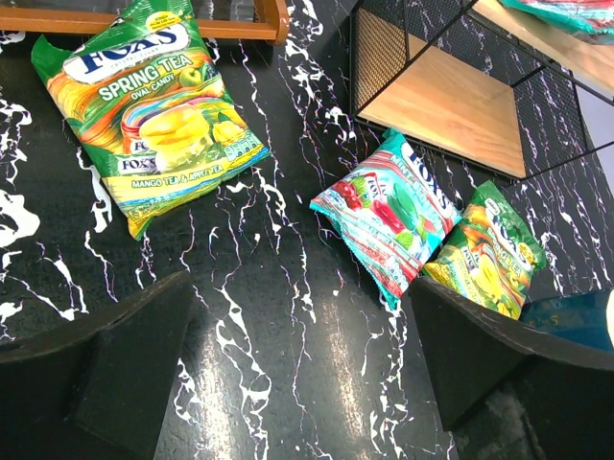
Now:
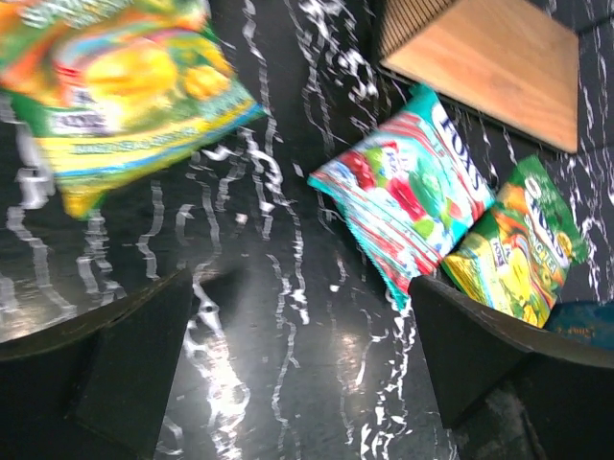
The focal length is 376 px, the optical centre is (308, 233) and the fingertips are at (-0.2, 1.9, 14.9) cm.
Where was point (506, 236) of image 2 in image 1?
[473, 245]
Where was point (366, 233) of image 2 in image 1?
[357, 245]
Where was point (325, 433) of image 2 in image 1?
[339, 418]
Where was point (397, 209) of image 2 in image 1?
[381, 224]
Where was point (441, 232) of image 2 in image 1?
[419, 243]
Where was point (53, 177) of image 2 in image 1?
[115, 207]
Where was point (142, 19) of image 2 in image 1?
[180, 90]
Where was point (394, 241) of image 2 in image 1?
[381, 250]
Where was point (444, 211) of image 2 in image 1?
[420, 226]
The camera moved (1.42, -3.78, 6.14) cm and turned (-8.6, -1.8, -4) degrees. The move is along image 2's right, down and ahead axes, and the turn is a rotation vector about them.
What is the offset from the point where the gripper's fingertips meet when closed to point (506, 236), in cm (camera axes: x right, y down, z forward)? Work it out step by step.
In image 1: (473, 245)
Lens distortion: small
Without the rotation = (473, 245) rotated by (8.6, 1.8, 4) degrees = (489, 200)
Shift in y = 200 - 236 = -36 px
Pixels from centre = 200 - 233 = -33 px
Depth = (focal length * move down - pixels from centre * move ahead) / shift = (376 * (-3.78) - (-33) * 6.14) / (-36) = (-1421.28 - (-202.62)) / (-36) = -1218.66 / (-36) = 33.9 cm
Right of the camera ≈ 18.0 cm
Down from the camera ≈ 0.2 cm
Offset = (right, down, depth) - fingertips = (18.0, 0.2, 33.9) - (-0.2, 1.9, 14.9) = (18.2, -1.7, 19.0) cm
Would closing now pinch that exact spot? no
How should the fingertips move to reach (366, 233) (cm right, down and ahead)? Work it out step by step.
In image 1: (357, 245)
Lens distortion: small
Without the rotation = (357, 245) rotated by (8.6, 1.8, 4) degrees = (370, 192)
Shift in y = 192 - 233 = -41 px
Pixels from centre = 192 - 233 = -41 px
Depth = (focal length * move down - pixels from centre * move ahead) / shift = (376 * (-3.78) - (-41) * 6.14) / (-41) = (-1421.28 - (-251.74)) / (-41) = -1169.54 / (-41) = 28.5 cm
Right of the camera = (x - centre x) * depth / focal length = (366 - 308) * 28.5 / 376 = 4.4 cm
Down from the camera = (y - centre y) * depth / focal length = (233 - 233) * 28.5 / 376 = 0.0 cm
Offset = (right, down, depth) - fingertips = (4.4, 0.0, 28.5) - (-0.2, 1.9, 14.9) = (4.6, -1.9, 13.6) cm
Would closing now pinch that exact spot? no
